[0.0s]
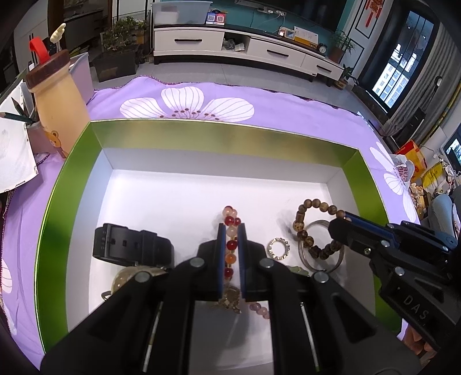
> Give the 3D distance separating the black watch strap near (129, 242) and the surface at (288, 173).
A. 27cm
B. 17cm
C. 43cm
B
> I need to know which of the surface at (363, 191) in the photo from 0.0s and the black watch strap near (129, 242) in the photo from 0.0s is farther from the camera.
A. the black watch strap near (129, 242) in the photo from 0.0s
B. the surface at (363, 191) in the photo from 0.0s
B
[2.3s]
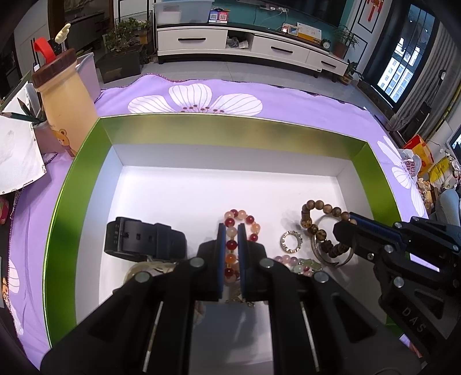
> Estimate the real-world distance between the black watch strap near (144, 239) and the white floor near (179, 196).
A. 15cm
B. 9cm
B
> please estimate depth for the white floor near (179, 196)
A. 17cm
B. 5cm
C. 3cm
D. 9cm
A
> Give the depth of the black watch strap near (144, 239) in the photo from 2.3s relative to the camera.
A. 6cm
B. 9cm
B
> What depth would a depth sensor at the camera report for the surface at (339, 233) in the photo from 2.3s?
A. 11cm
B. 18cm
A
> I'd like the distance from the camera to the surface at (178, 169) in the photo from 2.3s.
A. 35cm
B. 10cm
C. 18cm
C
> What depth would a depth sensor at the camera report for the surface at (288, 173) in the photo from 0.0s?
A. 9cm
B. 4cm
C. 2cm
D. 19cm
D
